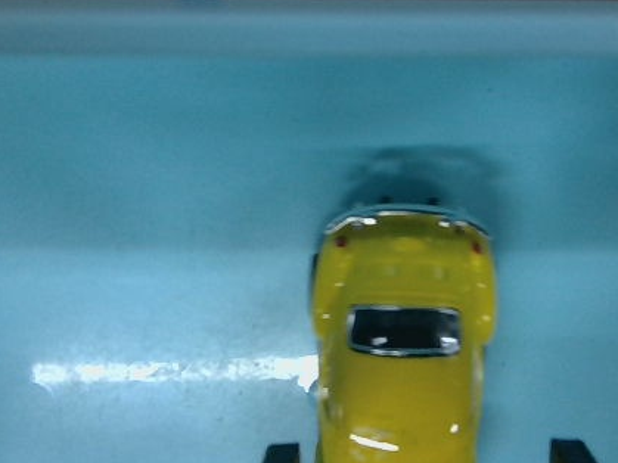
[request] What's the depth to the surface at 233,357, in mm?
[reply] 200
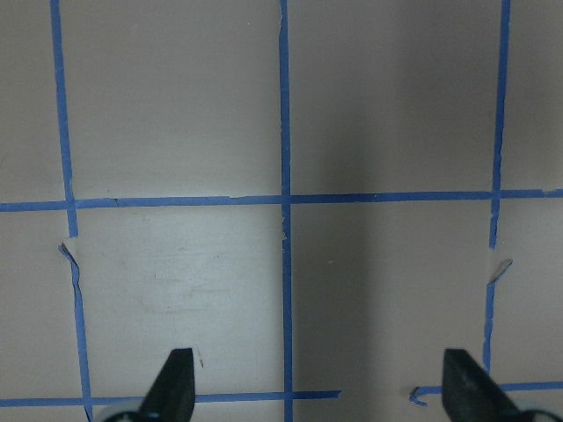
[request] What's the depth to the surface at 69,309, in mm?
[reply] 474
